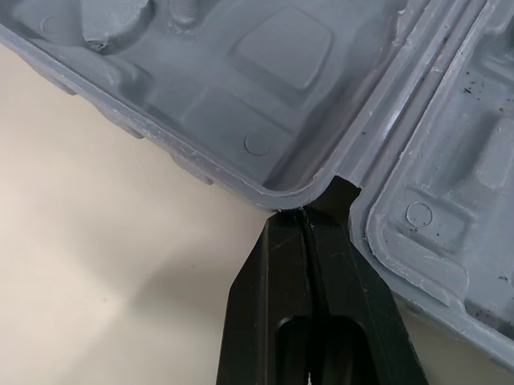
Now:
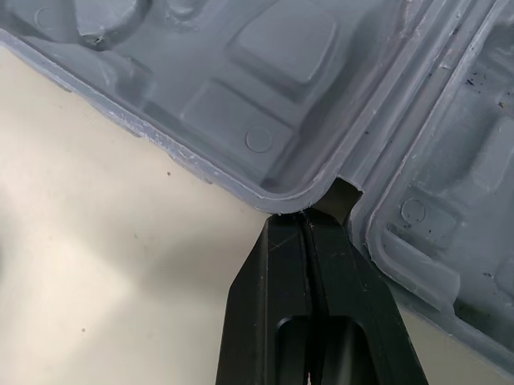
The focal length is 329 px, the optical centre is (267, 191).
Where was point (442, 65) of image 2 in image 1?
moved
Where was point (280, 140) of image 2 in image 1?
moved
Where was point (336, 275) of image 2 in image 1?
on the gripper
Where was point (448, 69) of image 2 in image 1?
moved
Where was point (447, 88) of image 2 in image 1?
moved
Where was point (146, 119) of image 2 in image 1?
moved
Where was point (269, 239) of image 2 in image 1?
on the gripper
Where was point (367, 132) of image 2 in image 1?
moved
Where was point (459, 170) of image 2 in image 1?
moved
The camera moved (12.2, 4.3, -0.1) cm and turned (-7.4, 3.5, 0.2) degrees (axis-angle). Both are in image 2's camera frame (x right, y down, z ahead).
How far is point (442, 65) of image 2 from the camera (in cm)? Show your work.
In image 1: it moved, so can't triangulate
Depth by eye ~ 9.2 cm
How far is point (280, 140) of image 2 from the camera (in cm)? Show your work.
In image 1: it moved, so can't triangulate
Depth by eye ~ 10.0 cm
